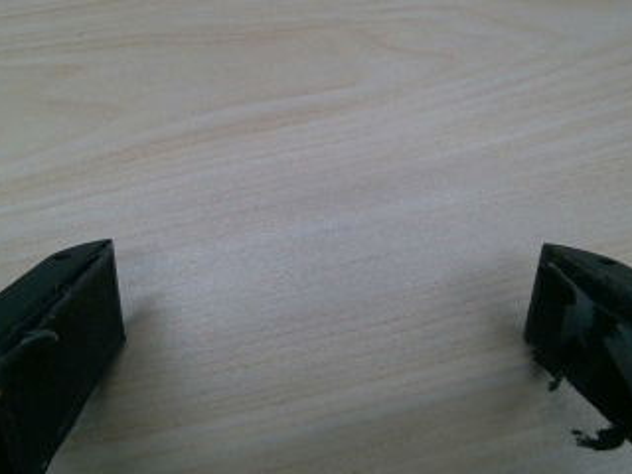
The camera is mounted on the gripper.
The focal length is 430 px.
Question: With point x=555, y=411 as zero, what's the depth of point x=24, y=44 in cm? Return JSON.
Answer: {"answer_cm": 3.9}

Question: At what distance from the camera does point x=170, y=117 appear in cm? Return JSON.
Answer: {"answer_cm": 12.6}

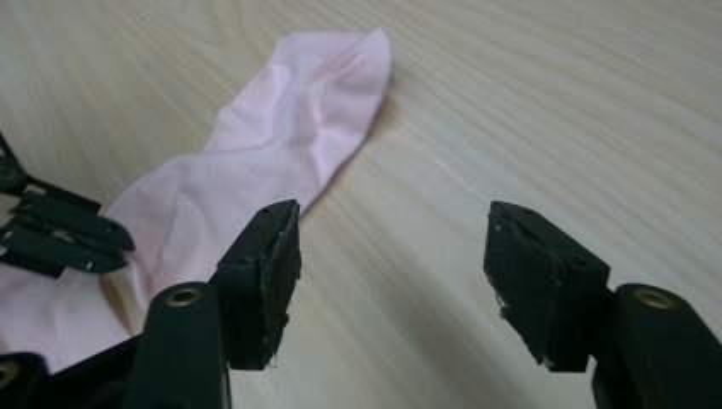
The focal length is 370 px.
Question: At what distance from the camera does point x=562, y=174 appear in cm? Return JSON.
Answer: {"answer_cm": 16.1}

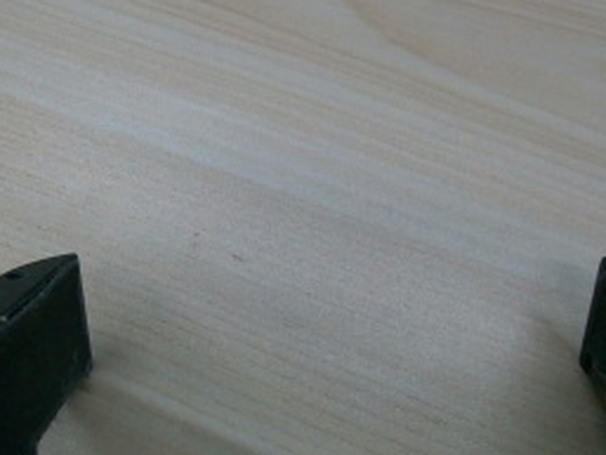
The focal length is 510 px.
Question: At what distance from the camera does point x=107, y=392 appear in cm? Return JSON.
Answer: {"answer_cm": 9.7}

